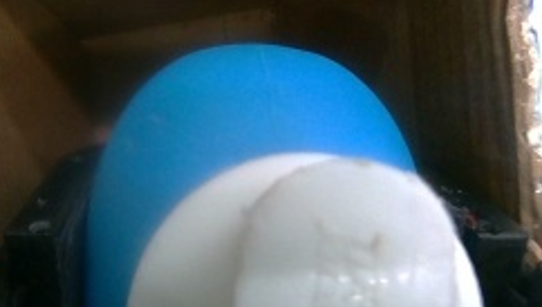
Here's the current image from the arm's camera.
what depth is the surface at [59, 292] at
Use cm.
Somewhere near 6.7 cm.
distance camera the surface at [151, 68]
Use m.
Close to 0.232 m.
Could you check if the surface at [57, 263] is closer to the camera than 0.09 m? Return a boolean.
true
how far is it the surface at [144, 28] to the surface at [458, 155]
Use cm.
The distance is about 17.6 cm.
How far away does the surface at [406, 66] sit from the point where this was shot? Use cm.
The surface at [406, 66] sits about 11.3 cm away.
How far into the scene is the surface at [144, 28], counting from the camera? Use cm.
22.2 cm or so.
